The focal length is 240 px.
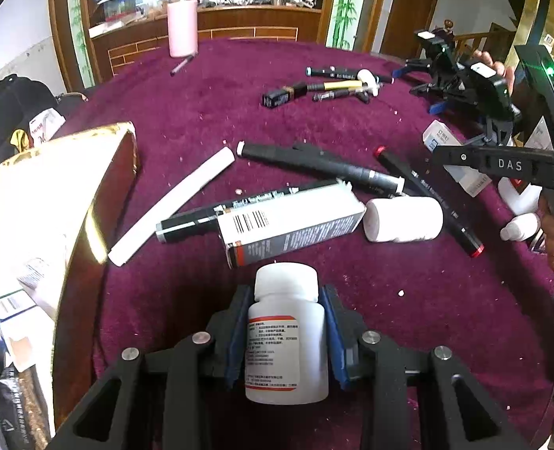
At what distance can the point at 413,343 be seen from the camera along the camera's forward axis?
12.9 centimetres

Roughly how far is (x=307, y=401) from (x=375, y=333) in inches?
1.50

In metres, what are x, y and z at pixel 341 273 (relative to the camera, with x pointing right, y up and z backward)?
(0.044, -0.033, -0.158)

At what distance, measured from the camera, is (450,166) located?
0.191 m

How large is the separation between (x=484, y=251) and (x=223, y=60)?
1.724 ft

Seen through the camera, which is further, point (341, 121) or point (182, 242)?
point (341, 121)

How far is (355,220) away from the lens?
161mm

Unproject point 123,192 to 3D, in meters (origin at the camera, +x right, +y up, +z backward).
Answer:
(-0.126, 0.027, -0.169)

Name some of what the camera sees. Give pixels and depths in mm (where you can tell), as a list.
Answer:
- white pill bottle (285,341): 85 mm
- pink bottle (182,22)
- purple tablecloth (366,270): 159 mm
- gold box (51,199)
- grey barcode box (287,222): 144 mm
- white stick (173,203): 167 mm

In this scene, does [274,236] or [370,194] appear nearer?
[274,236]

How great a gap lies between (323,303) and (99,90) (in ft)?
1.700

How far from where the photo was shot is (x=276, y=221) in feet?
0.472

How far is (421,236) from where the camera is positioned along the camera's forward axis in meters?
0.157

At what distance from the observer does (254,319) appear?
0.094 meters

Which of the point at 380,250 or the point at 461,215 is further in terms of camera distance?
the point at 461,215

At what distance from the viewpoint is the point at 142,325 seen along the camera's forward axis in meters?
0.124

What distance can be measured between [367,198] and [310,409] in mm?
168

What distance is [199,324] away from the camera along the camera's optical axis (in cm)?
13.0
